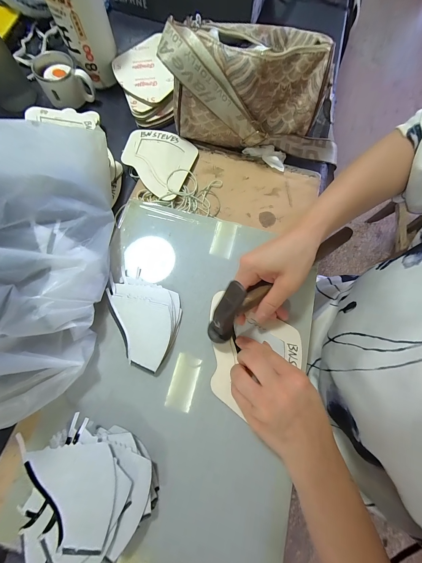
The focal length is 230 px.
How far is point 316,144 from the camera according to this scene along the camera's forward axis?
40.1 cm

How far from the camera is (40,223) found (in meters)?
0.242

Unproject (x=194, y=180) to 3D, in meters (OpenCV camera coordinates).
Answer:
(-0.027, -0.163, 0.369)

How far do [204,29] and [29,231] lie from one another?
0.323 m

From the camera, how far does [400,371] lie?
197 mm

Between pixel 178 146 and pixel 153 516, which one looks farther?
pixel 178 146

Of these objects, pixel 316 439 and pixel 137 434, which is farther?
pixel 137 434

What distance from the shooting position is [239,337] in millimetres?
276

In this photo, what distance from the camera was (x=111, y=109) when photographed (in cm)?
42.6

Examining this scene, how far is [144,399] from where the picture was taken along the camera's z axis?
0.860ft

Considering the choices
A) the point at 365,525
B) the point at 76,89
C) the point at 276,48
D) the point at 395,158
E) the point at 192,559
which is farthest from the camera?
the point at 76,89

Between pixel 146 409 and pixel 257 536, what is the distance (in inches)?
6.65

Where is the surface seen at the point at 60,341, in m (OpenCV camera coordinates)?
(-0.170, 0.067, 0.257)

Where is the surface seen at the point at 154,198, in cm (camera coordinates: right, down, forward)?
(-8.8, -12.8, 35.3)

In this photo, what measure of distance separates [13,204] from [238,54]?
1.016ft

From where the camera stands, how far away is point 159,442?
25.2cm

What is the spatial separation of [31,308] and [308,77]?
44.8cm

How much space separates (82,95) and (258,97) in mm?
322

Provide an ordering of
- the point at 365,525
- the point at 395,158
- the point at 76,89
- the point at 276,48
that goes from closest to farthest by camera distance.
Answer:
the point at 365,525
the point at 395,158
the point at 276,48
the point at 76,89

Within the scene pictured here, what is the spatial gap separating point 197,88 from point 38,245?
0.934 feet

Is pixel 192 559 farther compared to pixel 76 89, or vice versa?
pixel 76 89

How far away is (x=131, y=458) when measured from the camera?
0.229 meters

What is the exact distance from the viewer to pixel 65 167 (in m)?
0.258
